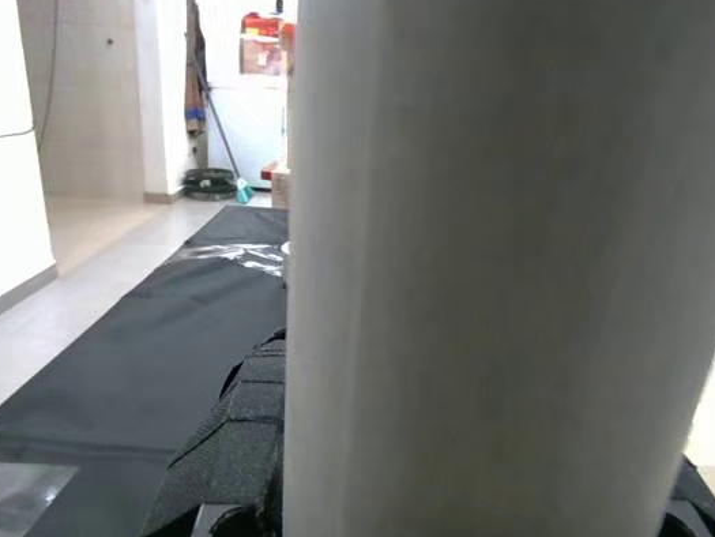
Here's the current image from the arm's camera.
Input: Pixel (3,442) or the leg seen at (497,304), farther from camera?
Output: pixel (3,442)
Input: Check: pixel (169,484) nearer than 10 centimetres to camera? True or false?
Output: true
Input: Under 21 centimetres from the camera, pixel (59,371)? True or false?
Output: false
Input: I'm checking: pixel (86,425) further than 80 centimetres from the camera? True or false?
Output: false
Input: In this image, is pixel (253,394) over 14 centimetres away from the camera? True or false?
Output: false
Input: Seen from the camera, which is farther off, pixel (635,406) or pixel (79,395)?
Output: pixel (79,395)
